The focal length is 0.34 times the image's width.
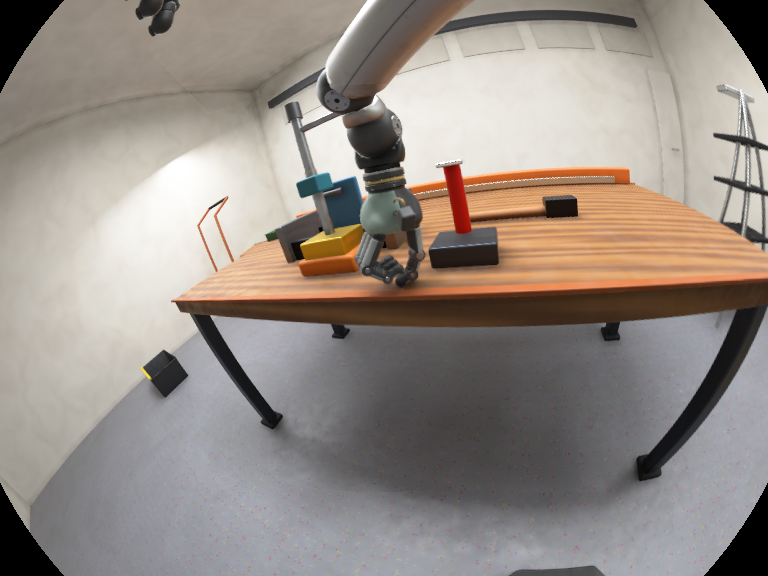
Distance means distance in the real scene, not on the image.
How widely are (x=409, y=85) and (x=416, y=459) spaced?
3651 mm

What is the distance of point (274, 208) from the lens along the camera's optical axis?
13.131 feet

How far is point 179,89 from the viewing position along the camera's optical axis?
6.621 ft

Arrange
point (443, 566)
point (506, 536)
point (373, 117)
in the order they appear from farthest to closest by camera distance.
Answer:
point (506, 536), point (443, 566), point (373, 117)

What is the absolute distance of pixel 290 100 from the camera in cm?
314.0

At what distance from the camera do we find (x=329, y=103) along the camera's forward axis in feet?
0.81

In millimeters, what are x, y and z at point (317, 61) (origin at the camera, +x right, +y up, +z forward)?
(-975, 3322, 2694)

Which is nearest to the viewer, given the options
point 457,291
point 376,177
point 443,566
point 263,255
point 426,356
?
point 376,177

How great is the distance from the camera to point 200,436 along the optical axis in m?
1.18

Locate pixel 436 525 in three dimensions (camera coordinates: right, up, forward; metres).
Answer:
(0.184, -0.831, 0.625)

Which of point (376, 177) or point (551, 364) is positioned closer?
point (376, 177)

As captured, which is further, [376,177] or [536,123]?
[536,123]

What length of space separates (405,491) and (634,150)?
13.114 ft

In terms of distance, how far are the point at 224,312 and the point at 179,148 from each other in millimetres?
3385

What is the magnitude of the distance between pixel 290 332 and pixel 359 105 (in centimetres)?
214.1

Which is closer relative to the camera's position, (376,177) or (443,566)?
(376,177)

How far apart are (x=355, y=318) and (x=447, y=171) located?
11.97 inches

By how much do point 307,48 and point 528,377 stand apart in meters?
4.56

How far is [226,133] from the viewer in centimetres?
298.2

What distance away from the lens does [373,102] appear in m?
0.27

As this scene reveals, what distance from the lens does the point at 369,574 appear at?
48.5cm

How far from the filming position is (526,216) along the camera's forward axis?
0.59 m

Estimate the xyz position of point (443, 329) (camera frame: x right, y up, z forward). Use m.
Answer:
(0.391, -0.273, 1.663)
